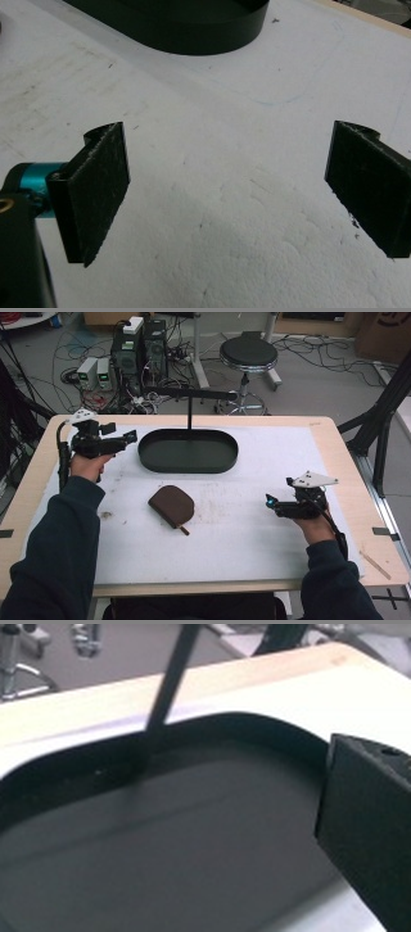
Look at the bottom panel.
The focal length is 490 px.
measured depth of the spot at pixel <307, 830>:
36.9 cm.
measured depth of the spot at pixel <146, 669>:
185.7 cm.
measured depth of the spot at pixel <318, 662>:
65.9 cm.
